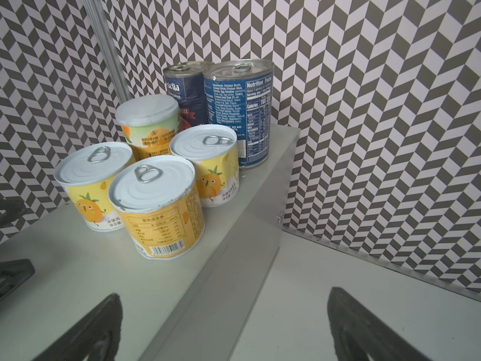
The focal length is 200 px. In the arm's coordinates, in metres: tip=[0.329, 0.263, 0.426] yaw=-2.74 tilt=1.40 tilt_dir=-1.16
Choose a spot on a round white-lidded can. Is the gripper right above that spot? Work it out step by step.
Round white-lidded can: pixel (88, 169)
Going straight down, the gripper lands at: (226, 357)
Offset right in the image ≈ -0.131 m
Offset up in the image ≈ 0.132 m
Image right, in the arm's axes = (cos(yaw), sin(yaw)) = (cos(-2.74), sin(-2.74)) = (-0.920, -0.391)
Image up, in the arm's axes = (-sin(yaw), cos(yaw)) = (0.391, -0.920)
Move = offset right * image right + offset up * image up = -0.131 * (-0.920, -0.391) + 0.132 * (0.391, -0.920) = (0.172, -0.070) m
Target = tip + move = (0.329, 0.263) + (0.172, -0.070) = (0.501, 0.193) m
Distance to move = sqrt(0.172^2 + (-0.070)^2) = 0.186 m
Lined up (within 0.02 m)? 0.186 >= 0.02, so no
